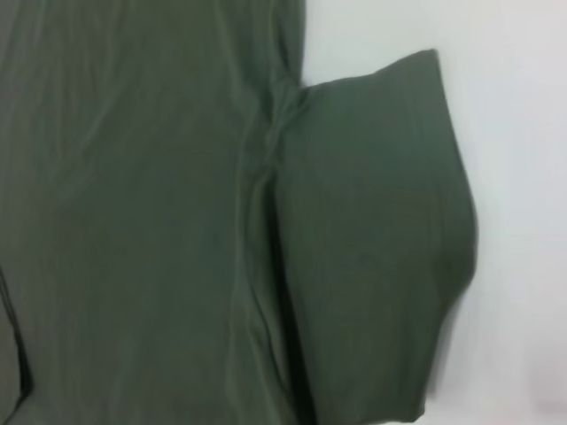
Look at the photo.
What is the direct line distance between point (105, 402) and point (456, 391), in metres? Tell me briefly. Roughly 0.254m.
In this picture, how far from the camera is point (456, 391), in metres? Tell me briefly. Its depth is about 0.249m.
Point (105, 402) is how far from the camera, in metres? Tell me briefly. It's roughly 0.385m from the lens.
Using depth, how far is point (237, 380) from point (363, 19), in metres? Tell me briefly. 0.226m or so.
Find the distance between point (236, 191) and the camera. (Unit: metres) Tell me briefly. Its depth is about 0.346m.
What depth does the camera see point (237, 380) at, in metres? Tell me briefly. About 0.323m.
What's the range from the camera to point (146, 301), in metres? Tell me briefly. Looks like 0.379m.
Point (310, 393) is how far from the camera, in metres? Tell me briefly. Close to 0.292m.
